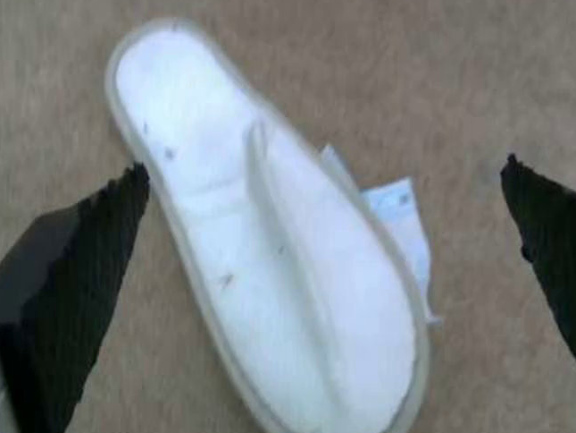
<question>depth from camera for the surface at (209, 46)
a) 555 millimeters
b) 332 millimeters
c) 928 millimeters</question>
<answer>b)</answer>
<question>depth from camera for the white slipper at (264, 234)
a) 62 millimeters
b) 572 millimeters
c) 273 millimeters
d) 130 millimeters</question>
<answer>c)</answer>
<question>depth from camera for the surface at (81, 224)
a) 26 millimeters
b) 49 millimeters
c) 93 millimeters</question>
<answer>c)</answer>
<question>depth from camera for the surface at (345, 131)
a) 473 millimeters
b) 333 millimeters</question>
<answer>b)</answer>
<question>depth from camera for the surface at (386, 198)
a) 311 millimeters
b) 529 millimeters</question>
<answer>a)</answer>
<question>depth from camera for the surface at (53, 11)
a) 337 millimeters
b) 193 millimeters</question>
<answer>a)</answer>
